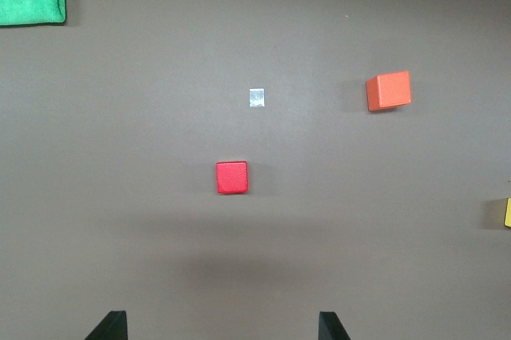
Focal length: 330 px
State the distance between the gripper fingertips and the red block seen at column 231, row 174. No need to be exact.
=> 0.37 meters
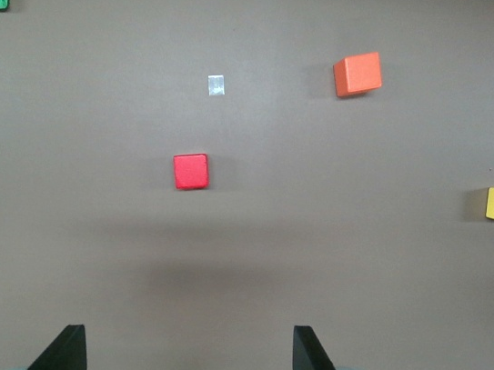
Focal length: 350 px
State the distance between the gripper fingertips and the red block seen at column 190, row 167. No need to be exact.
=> 0.38 meters
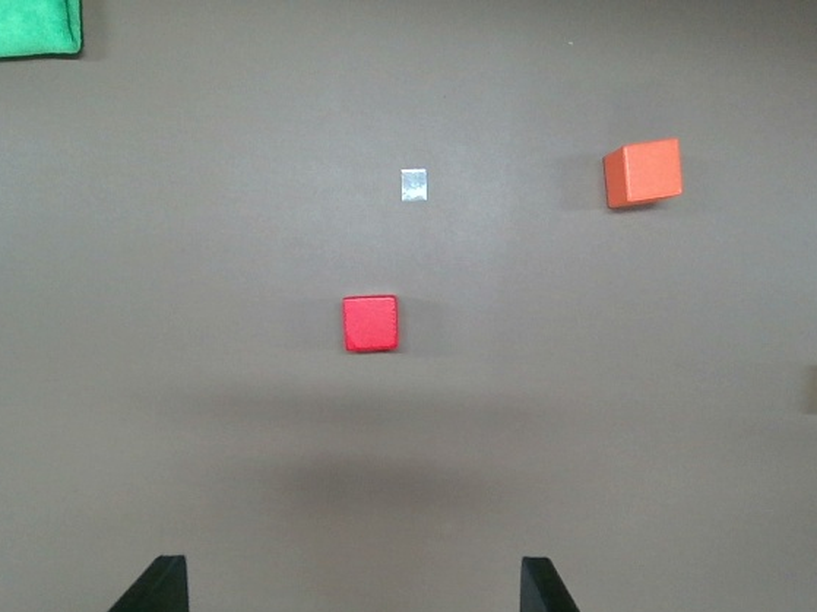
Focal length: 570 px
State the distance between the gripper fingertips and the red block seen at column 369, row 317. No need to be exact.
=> 0.37 meters
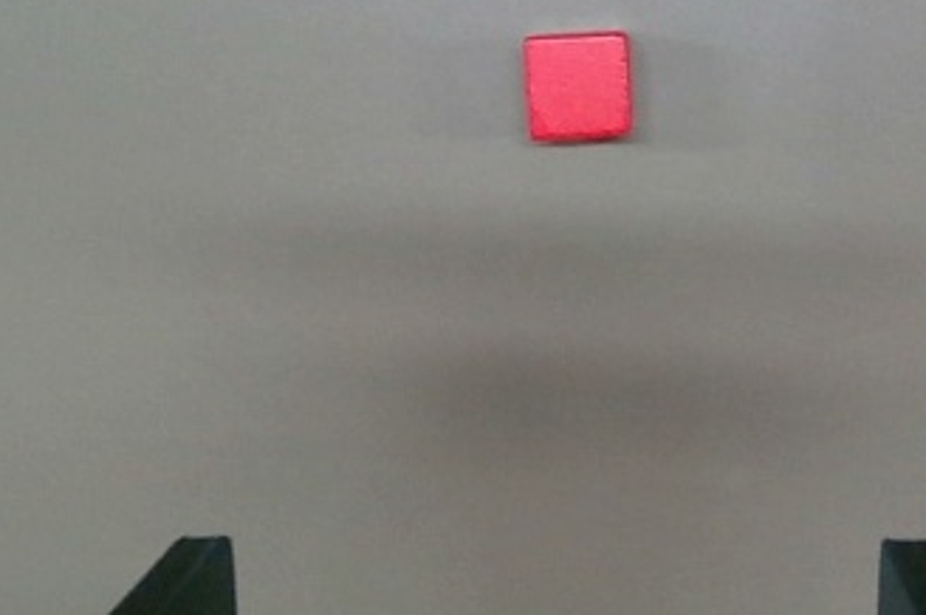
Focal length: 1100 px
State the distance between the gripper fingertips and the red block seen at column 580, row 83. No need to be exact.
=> 0.37 meters
